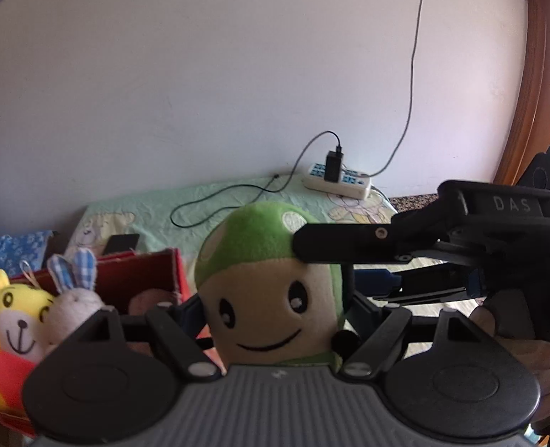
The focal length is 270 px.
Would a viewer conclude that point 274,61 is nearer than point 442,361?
No

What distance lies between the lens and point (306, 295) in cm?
10.7

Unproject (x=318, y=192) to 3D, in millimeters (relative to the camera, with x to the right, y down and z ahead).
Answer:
(106, -75, 642)

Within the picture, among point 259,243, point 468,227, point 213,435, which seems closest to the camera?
point 213,435

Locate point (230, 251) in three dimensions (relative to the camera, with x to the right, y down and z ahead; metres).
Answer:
(-0.019, 0.012, 0.111)

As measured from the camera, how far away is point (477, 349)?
0.179 ft

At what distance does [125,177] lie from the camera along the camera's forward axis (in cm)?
58.7

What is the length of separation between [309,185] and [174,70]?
42.8cm

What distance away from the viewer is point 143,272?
0.278 meters

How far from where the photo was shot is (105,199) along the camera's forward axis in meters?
0.600

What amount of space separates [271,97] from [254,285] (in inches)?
22.69

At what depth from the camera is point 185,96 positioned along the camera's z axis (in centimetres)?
52.6

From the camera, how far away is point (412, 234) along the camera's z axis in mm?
88

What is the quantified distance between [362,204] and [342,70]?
34.6 centimetres

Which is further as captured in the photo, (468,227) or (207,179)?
(207,179)

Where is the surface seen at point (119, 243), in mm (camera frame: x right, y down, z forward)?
(-306, 38, 455)

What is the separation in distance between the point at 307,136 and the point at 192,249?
41.3 centimetres

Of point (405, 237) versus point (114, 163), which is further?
point (114, 163)

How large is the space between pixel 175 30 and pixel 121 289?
513 millimetres

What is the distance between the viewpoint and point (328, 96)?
614mm

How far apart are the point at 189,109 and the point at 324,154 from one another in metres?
0.379

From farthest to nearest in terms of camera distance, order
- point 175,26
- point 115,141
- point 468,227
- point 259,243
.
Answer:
point 115,141, point 175,26, point 259,243, point 468,227

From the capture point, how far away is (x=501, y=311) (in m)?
0.093
